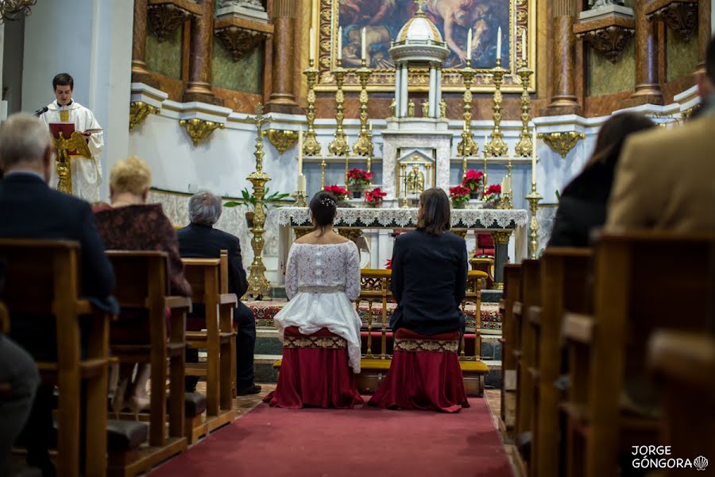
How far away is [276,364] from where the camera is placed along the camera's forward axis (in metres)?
6.59

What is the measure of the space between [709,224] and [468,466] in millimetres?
2349

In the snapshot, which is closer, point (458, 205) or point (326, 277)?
point (326, 277)

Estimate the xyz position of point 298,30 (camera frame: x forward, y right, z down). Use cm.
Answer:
(1255, -83, -292)

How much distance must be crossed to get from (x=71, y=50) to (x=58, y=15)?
1.42 ft

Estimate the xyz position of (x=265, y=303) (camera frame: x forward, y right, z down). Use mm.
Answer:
(8680, -893, 630)

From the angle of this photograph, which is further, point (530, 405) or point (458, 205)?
point (458, 205)

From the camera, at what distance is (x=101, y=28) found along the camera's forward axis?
993 cm

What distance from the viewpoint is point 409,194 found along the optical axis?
34.8 ft

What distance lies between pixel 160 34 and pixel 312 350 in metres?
6.85

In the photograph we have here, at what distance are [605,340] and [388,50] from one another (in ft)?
34.8

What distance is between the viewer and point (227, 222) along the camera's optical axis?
12016mm

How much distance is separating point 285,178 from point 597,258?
33.5 ft

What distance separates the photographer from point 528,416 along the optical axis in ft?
13.8

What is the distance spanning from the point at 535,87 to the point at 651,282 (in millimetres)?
10675

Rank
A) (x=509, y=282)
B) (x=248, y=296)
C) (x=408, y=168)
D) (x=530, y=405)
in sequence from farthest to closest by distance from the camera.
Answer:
(x=408, y=168), (x=248, y=296), (x=509, y=282), (x=530, y=405)

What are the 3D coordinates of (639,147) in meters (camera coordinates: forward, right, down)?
(2.14, 0.68, -0.22)

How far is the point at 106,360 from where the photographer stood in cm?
338

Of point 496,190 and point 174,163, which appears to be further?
point 174,163

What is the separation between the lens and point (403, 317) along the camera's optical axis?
19.3ft

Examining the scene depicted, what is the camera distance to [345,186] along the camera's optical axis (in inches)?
430

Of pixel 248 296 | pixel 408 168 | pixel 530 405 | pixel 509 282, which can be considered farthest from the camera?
pixel 408 168

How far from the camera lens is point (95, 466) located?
131 inches
